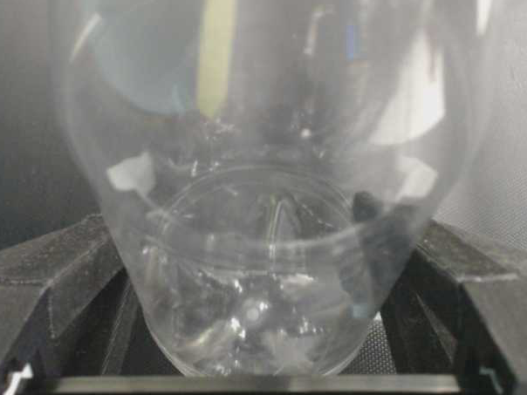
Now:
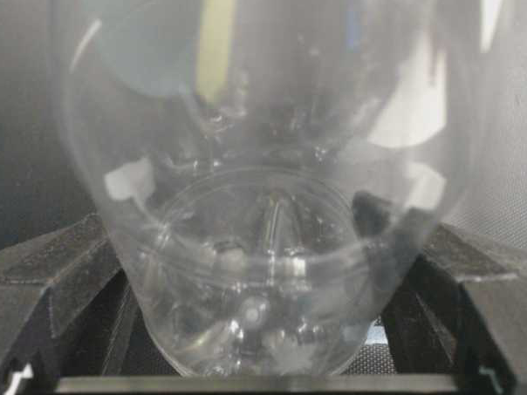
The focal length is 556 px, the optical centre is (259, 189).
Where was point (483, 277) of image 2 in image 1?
on the gripper
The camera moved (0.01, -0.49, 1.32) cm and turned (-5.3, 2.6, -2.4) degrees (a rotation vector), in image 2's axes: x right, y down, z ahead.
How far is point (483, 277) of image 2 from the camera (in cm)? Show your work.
In image 1: it moves with the camera, so can't triangulate
Depth ≈ 8.3 cm
